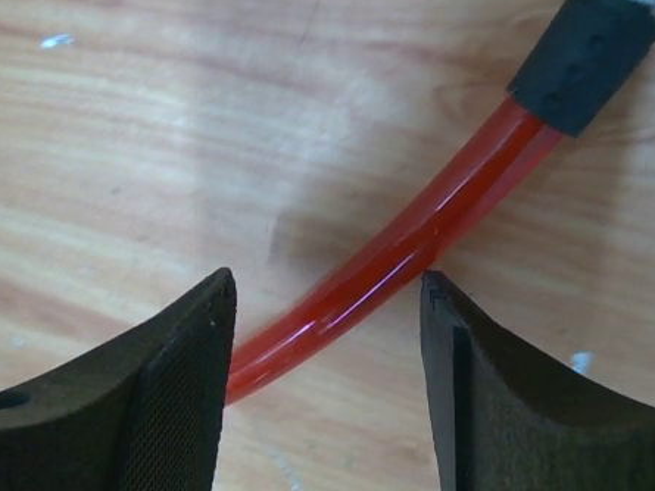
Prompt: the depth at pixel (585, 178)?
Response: Around 12.9 centimetres

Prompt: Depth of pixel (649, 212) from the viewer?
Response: Around 12.7 centimetres

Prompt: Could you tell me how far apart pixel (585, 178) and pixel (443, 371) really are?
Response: Around 5.2 centimetres

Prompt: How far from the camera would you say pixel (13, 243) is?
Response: Around 19.5 centimetres

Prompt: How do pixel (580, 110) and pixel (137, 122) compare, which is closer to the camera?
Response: Pixel (580, 110)

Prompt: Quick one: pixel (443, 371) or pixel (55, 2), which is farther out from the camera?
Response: Pixel (55, 2)

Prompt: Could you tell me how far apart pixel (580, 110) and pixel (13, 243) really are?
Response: Around 16.5 centimetres

